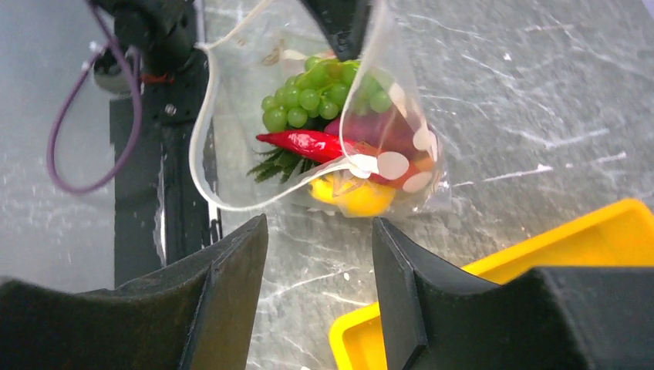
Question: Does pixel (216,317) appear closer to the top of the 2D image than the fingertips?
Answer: No.

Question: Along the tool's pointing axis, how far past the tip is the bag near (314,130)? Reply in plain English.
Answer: Around 14.6 cm forward.

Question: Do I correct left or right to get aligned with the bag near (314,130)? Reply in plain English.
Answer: Easy: left.

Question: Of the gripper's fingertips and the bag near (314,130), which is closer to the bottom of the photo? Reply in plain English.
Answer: The gripper's fingertips are closer to the bottom edge than the bag near (314,130).

